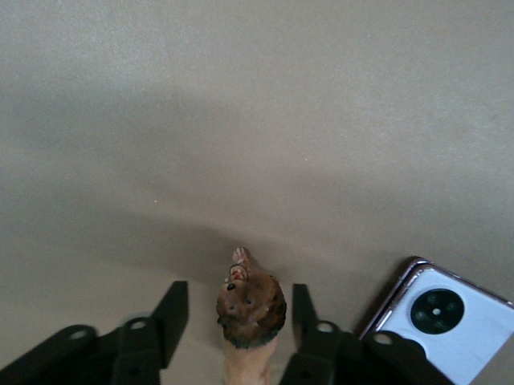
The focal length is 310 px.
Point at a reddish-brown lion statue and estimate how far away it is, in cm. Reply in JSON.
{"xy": [251, 309], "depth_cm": 13.2}
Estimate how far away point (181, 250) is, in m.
0.198
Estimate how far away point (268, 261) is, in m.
0.197
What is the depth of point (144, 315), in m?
0.211
